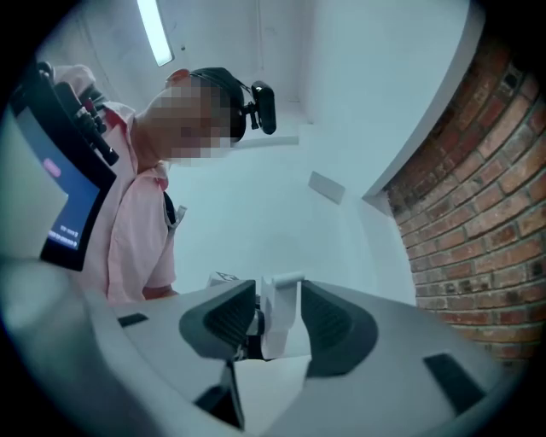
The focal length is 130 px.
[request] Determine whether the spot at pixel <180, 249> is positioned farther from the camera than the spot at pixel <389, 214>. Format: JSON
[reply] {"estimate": true}
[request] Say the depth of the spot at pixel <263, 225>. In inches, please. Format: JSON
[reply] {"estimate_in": 27.7}
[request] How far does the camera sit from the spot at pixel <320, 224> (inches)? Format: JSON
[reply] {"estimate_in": 27.5}
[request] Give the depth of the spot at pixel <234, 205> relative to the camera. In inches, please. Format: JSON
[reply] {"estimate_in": 30.0}
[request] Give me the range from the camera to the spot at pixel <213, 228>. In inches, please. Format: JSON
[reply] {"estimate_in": 27.6}
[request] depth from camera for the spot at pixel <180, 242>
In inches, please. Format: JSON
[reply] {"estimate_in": 26.3}
